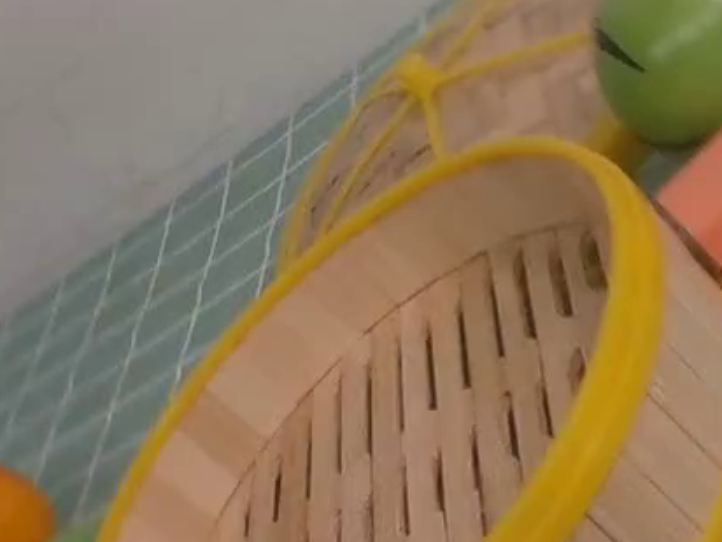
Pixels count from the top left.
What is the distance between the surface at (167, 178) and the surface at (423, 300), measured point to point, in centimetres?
38.7 centimetres
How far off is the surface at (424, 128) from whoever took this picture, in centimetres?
65.8 centimetres
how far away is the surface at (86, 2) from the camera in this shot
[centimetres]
86.2 centimetres
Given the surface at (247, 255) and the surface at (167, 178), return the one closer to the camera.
The surface at (247, 255)
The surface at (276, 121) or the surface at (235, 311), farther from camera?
The surface at (276, 121)
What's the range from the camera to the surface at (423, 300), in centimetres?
56.9 centimetres
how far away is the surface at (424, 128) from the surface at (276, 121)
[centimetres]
24.7 centimetres
